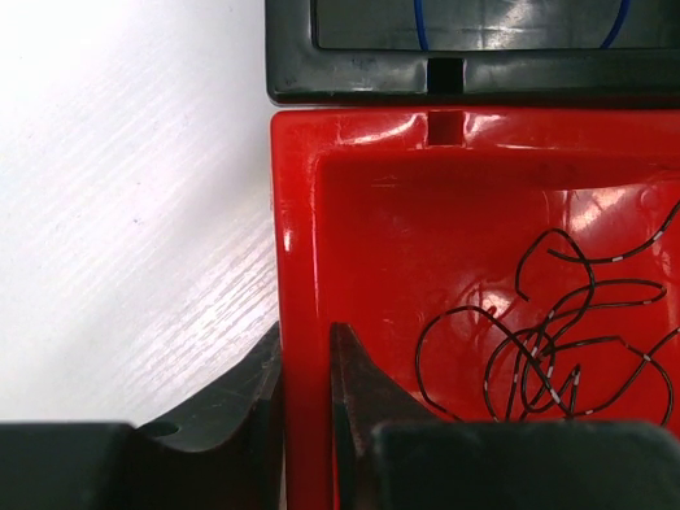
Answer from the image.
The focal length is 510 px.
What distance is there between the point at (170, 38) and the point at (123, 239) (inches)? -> 2.9 in
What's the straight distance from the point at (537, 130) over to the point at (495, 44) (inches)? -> 3.4 in
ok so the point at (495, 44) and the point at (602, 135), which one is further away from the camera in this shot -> the point at (495, 44)
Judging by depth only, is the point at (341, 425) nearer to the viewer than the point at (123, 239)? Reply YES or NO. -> YES
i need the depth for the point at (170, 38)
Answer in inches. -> 7.1 in
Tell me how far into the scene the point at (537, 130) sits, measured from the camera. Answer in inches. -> 4.0 in
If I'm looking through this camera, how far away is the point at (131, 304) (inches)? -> 7.4 in
